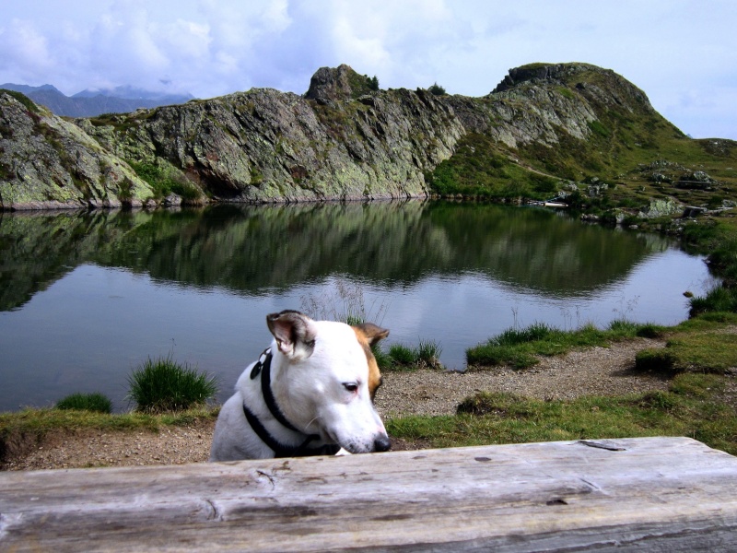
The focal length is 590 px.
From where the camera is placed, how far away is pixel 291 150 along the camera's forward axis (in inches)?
3068

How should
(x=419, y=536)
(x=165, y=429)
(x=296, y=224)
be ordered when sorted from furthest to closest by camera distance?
(x=296, y=224) > (x=165, y=429) > (x=419, y=536)

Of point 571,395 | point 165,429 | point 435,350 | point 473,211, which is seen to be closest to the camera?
point 165,429

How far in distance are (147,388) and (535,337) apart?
1119 cm

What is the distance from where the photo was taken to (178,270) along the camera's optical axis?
1061 inches

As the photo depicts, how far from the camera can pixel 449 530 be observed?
1.69 metres

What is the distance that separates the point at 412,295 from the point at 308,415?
70.5 ft

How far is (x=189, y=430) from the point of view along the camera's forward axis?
8797 mm

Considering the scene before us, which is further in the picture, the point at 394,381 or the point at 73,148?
the point at 73,148

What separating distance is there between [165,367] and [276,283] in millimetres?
14185

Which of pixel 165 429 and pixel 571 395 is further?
pixel 571 395

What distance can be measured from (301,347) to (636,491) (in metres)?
1.51

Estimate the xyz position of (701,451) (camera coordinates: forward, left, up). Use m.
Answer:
(2.37, -1.34, -0.70)

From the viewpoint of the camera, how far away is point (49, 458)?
294 inches

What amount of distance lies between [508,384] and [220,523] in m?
11.9

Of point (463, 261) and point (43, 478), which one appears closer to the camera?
point (43, 478)

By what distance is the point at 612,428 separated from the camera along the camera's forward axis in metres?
8.34

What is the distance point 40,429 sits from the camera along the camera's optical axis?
7.99 meters

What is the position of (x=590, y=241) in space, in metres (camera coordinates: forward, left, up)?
(46.88, -17.73, 2.75)

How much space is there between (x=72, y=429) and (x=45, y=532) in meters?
7.49

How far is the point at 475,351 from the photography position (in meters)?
15.4

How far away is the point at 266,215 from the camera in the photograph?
182 ft

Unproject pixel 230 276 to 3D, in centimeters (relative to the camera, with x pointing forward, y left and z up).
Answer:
(2617, 613, 2)
